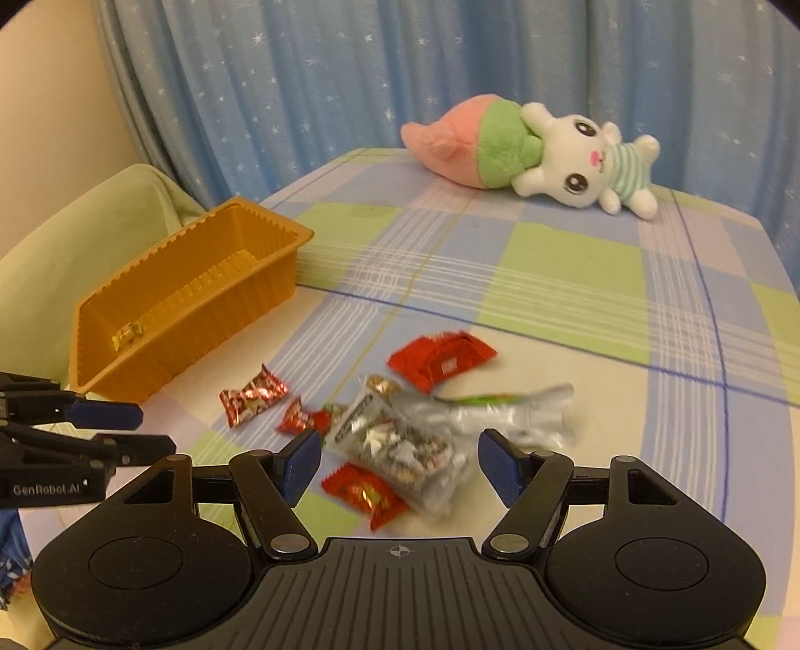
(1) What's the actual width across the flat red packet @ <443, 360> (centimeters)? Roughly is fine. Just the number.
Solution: 3
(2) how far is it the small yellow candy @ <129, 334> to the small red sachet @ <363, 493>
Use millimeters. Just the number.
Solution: 363
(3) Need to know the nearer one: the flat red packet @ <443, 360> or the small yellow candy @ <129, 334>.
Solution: flat red packet
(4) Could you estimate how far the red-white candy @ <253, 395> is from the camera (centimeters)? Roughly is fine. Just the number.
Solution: 27
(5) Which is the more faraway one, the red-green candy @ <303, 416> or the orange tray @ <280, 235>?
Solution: orange tray
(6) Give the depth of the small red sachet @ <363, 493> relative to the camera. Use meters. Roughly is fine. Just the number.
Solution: 0.20
